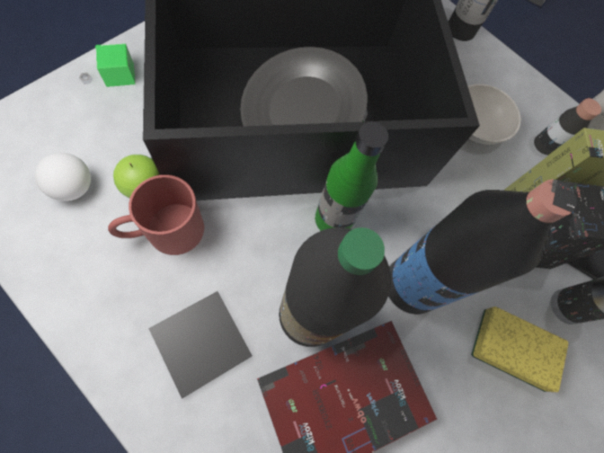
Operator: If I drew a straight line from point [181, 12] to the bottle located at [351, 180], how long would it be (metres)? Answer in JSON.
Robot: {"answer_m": 0.411}
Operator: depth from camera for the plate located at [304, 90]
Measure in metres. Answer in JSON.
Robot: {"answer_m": 0.645}
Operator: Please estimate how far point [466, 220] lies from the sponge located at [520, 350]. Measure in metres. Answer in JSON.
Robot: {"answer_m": 0.291}
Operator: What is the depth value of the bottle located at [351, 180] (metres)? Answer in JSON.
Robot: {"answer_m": 0.460}
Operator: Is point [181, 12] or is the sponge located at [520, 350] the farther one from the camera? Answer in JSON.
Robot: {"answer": "point [181, 12]"}
